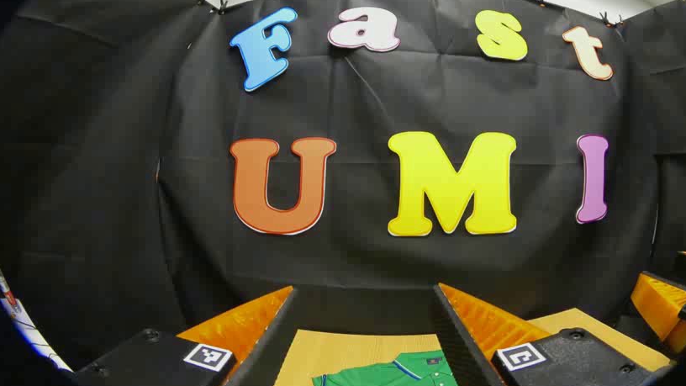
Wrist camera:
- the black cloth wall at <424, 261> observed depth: 66.2cm
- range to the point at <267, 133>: 76.1cm
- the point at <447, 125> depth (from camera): 68.5cm
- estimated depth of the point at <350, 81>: 73.6cm
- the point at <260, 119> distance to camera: 76.6cm
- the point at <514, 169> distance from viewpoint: 63.4cm
